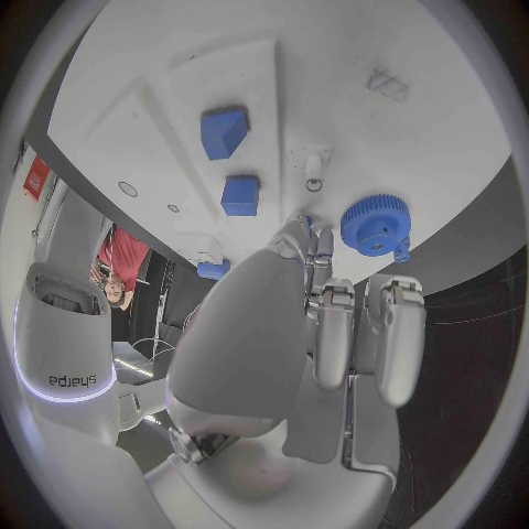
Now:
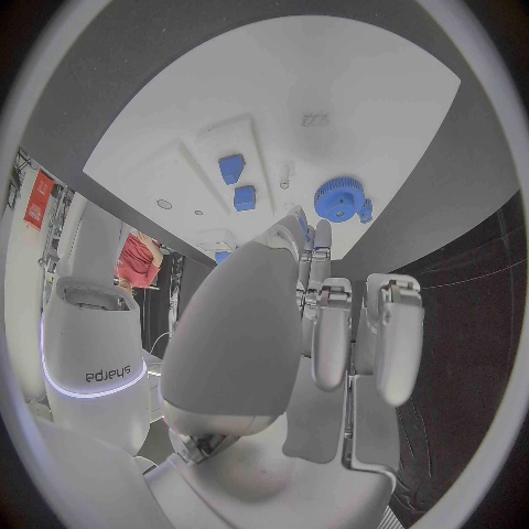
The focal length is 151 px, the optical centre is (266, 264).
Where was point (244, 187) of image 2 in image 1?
[242, 177]
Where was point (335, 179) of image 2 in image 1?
[381, 194]
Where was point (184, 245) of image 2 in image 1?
[164, 247]
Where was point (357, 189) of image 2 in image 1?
[405, 215]
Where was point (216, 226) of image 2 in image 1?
[199, 231]
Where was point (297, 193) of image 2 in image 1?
[321, 204]
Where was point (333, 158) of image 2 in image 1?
[391, 161]
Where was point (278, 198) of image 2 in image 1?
[291, 207]
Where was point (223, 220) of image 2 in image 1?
[208, 225]
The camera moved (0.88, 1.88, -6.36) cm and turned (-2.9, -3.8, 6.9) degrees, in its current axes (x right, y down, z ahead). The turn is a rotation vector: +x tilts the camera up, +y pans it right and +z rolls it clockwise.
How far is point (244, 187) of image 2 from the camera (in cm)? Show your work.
Match in image 1: (242, 177)
Lens distortion: too large to triangulate
Estimated depth ≈ 15.3 cm
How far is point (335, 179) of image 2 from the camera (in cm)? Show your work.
Match in image 1: (381, 194)
Lens distortion: too large to triangulate
Estimated depth ≈ 14.1 cm
